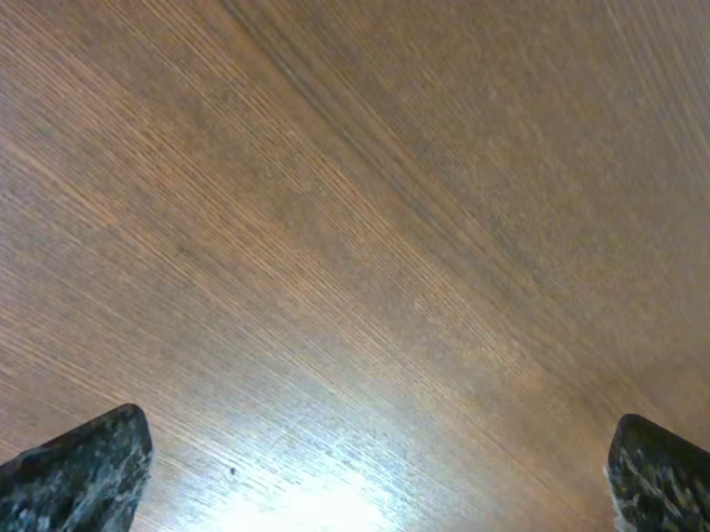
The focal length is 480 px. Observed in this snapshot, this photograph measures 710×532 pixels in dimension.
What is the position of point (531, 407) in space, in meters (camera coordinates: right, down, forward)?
(0.126, 0.101, 0.333)

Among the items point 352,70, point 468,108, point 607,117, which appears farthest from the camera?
point 607,117

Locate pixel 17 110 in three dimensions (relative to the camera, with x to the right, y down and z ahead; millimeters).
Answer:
(-143, -66, 214)

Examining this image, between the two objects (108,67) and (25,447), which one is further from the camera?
(25,447)

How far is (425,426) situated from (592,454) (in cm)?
15.5

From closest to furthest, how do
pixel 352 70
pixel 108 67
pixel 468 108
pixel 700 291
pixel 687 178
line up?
pixel 108 67 → pixel 352 70 → pixel 468 108 → pixel 687 178 → pixel 700 291

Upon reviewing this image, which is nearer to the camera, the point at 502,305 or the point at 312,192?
the point at 312,192

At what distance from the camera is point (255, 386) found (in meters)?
0.274

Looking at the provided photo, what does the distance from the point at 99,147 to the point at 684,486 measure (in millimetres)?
244

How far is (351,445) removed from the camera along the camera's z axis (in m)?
0.301

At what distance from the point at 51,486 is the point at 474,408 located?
0.286 m

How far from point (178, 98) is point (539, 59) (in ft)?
0.644

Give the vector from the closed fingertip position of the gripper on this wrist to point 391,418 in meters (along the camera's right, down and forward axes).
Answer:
(0.017, 0.063, 0.209)

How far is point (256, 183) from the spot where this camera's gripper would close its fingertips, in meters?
0.178

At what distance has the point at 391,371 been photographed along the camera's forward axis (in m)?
0.295

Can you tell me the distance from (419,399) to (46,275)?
0.704 ft

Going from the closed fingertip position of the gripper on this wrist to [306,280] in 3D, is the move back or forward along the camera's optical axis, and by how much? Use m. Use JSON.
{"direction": "forward", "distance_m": 0.171}

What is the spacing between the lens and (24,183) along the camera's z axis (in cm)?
22.2

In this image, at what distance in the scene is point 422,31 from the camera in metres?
0.248

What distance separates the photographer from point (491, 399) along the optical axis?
322 mm

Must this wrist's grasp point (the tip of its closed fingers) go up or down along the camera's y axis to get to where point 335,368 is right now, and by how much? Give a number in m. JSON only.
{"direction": "down", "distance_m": 0.027}

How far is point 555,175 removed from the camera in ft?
0.953

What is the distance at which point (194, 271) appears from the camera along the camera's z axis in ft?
0.819

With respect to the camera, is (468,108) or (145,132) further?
(468,108)

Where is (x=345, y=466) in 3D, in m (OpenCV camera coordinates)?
(-0.006, 0.127, 0.304)

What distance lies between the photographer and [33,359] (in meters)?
0.241

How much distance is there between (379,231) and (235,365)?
0.108 m
